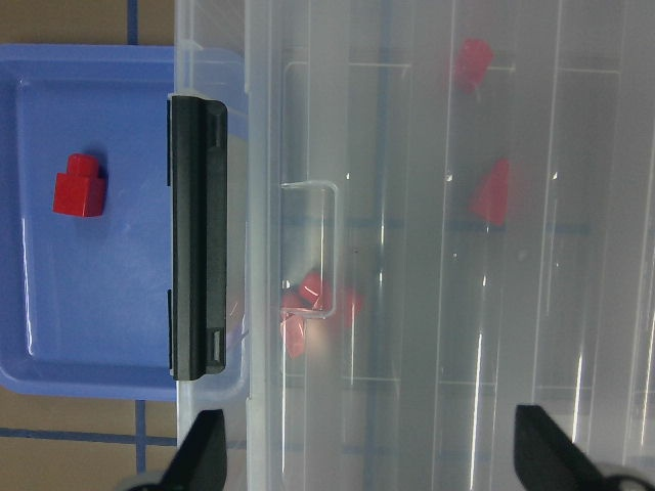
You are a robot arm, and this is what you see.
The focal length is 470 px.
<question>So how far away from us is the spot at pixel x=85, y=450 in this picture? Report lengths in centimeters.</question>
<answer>50.2 cm.</answer>
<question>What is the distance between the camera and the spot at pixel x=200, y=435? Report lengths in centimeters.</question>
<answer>12.8 cm.</answer>
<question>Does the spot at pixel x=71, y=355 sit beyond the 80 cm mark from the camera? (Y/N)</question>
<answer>N.</answer>
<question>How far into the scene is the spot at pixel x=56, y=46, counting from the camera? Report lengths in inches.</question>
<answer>17.0 in.</answer>
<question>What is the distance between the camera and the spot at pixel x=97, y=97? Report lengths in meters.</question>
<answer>0.456 m.</answer>
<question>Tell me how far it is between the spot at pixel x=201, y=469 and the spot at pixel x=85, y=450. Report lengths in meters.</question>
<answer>0.475 m.</answer>
